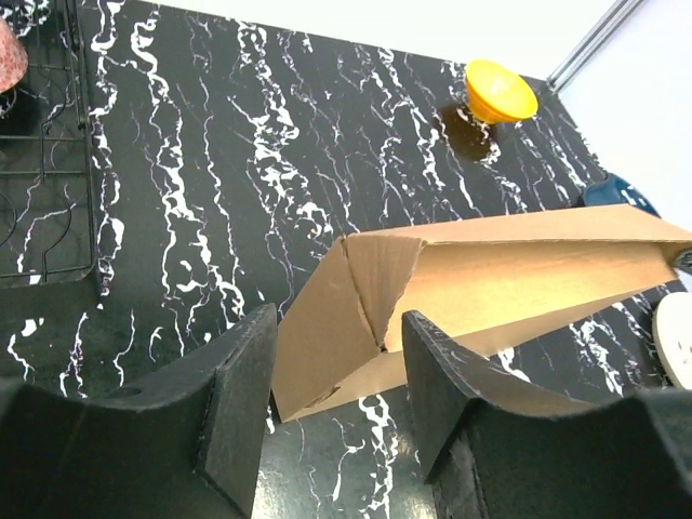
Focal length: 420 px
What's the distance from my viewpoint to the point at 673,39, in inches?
27.1
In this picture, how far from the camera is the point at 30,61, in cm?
41.1
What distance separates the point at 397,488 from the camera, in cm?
33.5
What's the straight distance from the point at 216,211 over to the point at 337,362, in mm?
239
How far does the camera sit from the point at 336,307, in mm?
213
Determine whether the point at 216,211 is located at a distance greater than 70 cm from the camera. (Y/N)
N
